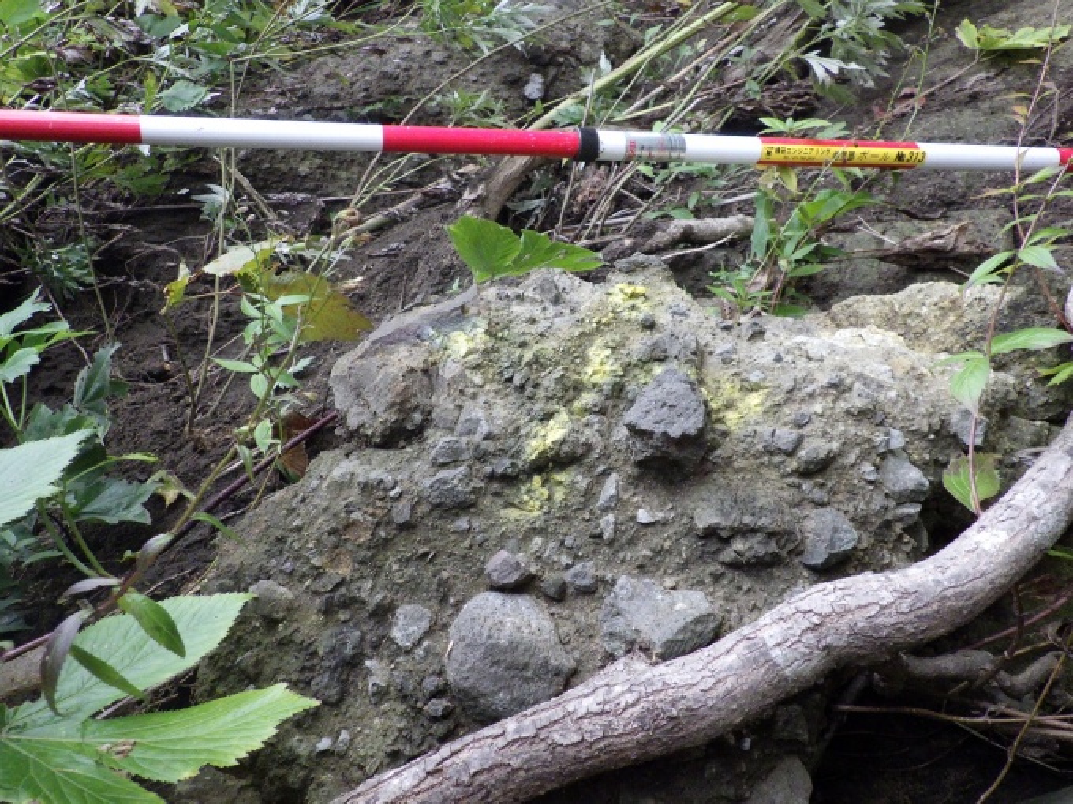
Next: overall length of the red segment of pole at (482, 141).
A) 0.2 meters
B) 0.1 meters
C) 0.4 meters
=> A)
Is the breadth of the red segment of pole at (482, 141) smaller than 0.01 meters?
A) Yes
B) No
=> B)
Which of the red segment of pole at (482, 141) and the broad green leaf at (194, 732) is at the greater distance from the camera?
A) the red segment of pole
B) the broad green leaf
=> A)
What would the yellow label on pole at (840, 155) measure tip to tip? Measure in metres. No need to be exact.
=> 0.2 meters
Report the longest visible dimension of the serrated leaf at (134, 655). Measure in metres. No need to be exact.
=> 0.2 meters
